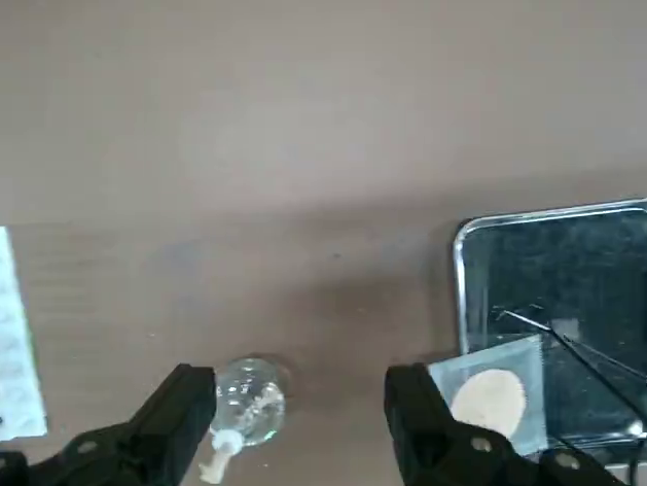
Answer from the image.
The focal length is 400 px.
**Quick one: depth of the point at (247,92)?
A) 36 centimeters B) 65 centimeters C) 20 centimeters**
A)

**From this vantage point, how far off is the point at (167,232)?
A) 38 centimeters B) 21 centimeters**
A)

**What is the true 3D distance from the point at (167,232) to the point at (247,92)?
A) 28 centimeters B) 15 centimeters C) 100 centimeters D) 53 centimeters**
B)

